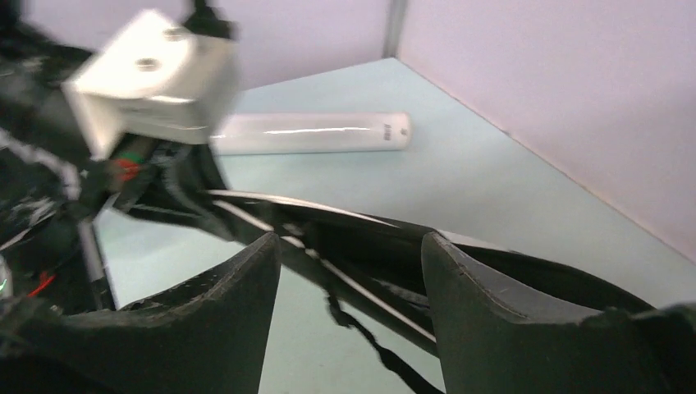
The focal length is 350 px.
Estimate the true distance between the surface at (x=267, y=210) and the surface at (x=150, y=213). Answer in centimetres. 8.7 cm
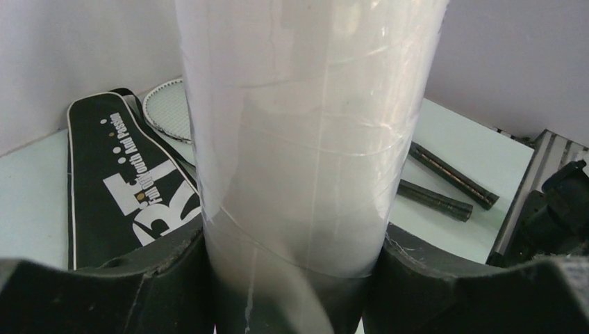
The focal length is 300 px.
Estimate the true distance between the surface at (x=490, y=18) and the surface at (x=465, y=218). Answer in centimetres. 42.3 cm
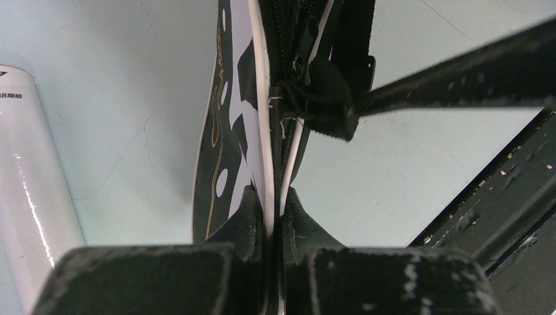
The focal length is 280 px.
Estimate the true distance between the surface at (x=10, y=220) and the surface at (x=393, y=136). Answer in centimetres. 41.5 cm
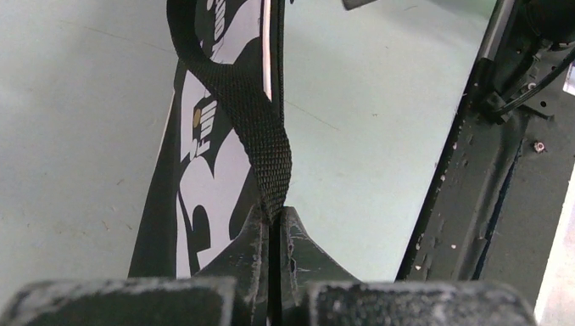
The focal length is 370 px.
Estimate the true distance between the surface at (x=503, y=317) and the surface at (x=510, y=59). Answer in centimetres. 39.5 cm
